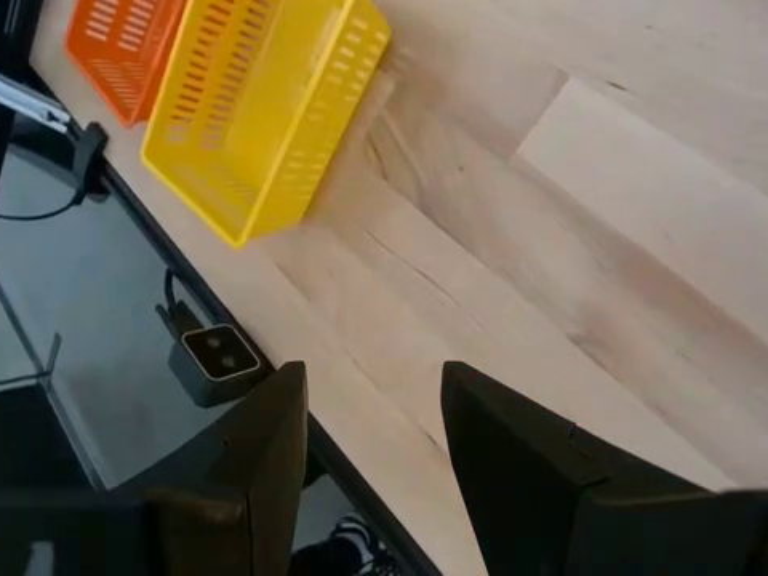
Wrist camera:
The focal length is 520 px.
Along the approach axis, how far is the orange basket at pixel [120, 37] ahead of the jaws?
Answer:
about 14 in
Please say whether the orange basket at pixel [120, 37] lies to the right of the robot's hand. Reply YES or NO.
Answer:
NO
Before approaching the yellow basket at pixel [274, 61], how far must I move horizontally and vertically to be lined up?
Answer:
left: 2 in, up: 3 in
Tell me how far into the scene the yellow basket at pixel [274, 61] sits, measured from the camera.
Answer:
about 13 in
